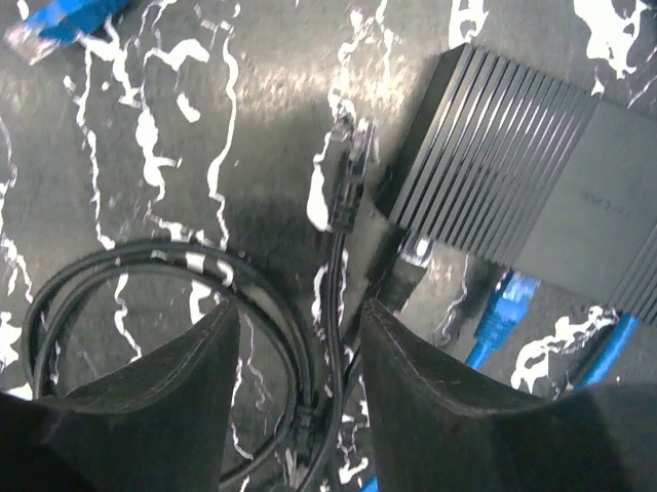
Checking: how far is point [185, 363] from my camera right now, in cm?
8.8
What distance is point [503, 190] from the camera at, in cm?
15.9
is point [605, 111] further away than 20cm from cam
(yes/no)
no
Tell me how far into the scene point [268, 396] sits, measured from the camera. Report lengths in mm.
211
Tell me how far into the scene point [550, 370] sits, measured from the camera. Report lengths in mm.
212
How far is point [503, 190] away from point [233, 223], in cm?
10.6
